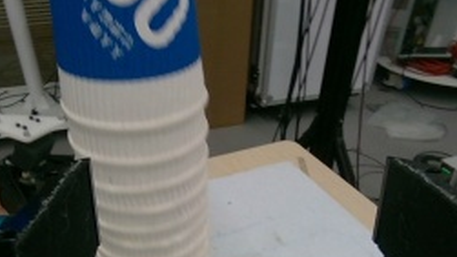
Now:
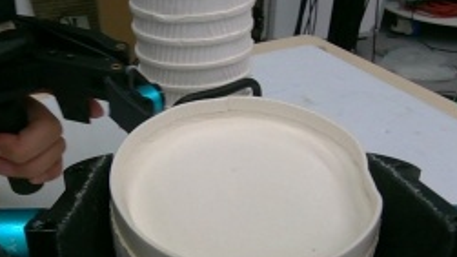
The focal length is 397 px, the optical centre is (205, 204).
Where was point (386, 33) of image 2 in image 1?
[379, 86]
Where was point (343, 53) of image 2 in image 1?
[319, 169]
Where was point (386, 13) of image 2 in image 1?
[379, 67]
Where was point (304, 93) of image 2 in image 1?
[276, 230]
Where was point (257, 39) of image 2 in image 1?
[252, 93]
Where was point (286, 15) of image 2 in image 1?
[280, 73]
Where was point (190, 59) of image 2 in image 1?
out of view
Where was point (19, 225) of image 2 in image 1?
on the gripper
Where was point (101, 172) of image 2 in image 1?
on the gripper
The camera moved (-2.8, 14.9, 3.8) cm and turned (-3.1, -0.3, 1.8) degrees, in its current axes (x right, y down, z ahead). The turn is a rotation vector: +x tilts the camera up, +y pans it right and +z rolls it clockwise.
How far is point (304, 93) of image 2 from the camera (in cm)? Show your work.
In image 1: (276, 230)
Lens distortion: small
With the camera's turn undone = (276, 230) rotated by (3.1, 0.3, -1.8) degrees = (278, 206)
Shift in y = 206 - 93 = 113 px
Pixels from centre = 206 - 204 = 2 px
Depth = (focal length * move down - pixels from centre * move ahead) / shift = (397 * 14.9 - 2 * 3.8) / 113 = (5915.3 - 7.6) / 113 = 5907.7 / 113 = 52.3 cm
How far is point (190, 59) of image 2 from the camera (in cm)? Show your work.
In image 1: out of view, so can't triangulate
Estimated depth ≈ 23.4 cm
